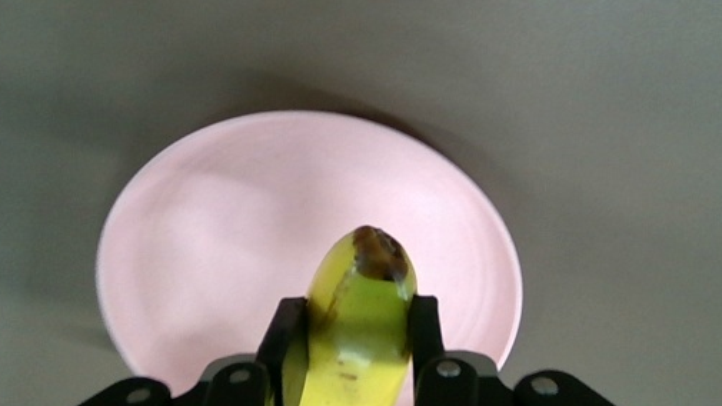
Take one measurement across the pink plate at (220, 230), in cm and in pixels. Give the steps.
Real span ≈ 18.7 cm
Opposite edges: (98, 264), (505, 228)
Span in the image = sqrt((505 - 98)^2 + (264 - 228)^2) = 409 px
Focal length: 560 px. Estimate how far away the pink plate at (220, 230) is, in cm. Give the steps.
Depth = focal length * real span / span in the image = 560 * 18.7 / 409 = 25.6 cm
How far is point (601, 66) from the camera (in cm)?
23.8
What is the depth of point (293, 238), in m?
0.265
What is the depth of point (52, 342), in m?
0.302
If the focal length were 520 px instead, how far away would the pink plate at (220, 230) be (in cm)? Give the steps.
Depth = focal length * real span / span in the image = 520 * 18.7 / 409 = 23.8 cm
